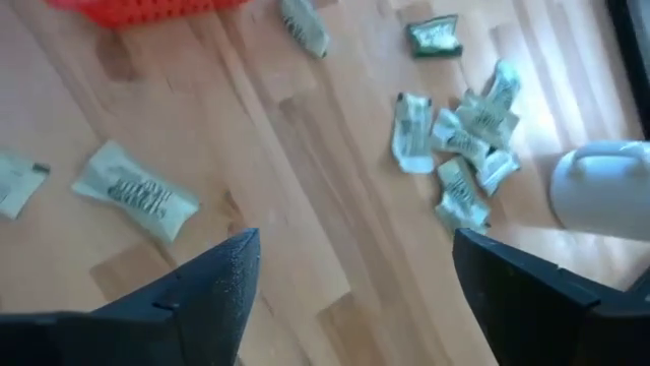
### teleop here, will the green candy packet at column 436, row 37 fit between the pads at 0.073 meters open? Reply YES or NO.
YES.

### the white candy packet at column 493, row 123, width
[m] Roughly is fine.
0.03 meters.

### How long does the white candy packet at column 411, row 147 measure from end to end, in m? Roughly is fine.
0.06 meters.

